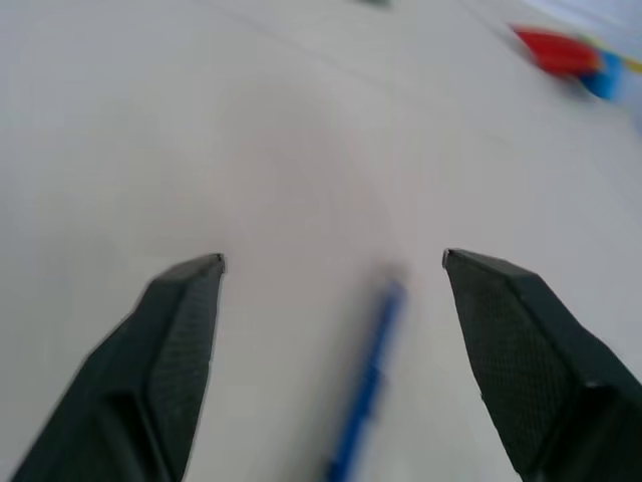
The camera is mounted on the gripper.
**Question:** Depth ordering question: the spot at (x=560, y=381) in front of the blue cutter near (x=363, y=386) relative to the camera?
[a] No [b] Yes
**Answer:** [b]

